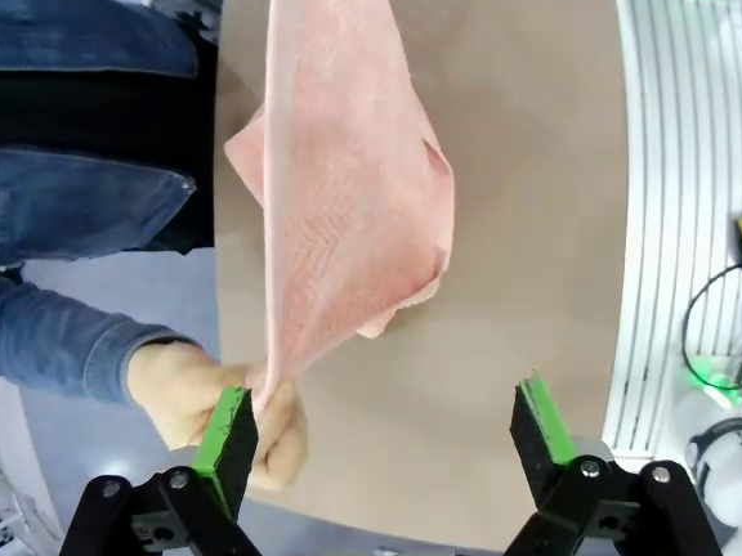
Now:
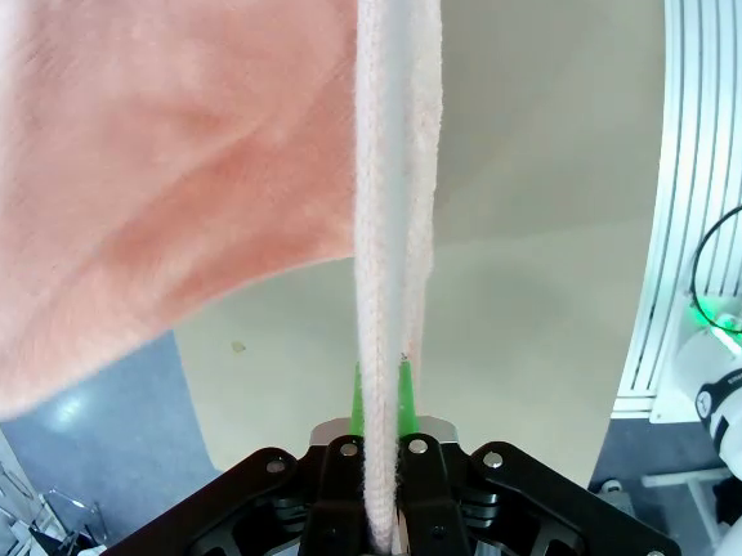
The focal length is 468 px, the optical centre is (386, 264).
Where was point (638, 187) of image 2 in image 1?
[605, 245]
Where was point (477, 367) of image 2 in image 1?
[471, 405]
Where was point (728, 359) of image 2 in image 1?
[716, 412]
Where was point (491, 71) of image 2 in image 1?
[480, 154]
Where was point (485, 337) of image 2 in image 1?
[477, 377]
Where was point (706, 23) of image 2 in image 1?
[683, 105]
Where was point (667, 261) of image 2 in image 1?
[657, 324]
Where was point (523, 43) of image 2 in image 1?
[505, 131]
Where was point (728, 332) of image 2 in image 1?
[720, 389]
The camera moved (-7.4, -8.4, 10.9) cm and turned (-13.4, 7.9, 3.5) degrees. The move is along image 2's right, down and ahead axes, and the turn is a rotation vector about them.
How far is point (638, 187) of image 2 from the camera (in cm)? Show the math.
In image 1: (605, 245)
Lens distortion: too large to triangulate
Depth by eye ~ 44.1 cm
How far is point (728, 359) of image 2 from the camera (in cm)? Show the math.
In image 1: (716, 412)
Lens distortion: too large to triangulate
Depth by eye ~ 53.1 cm
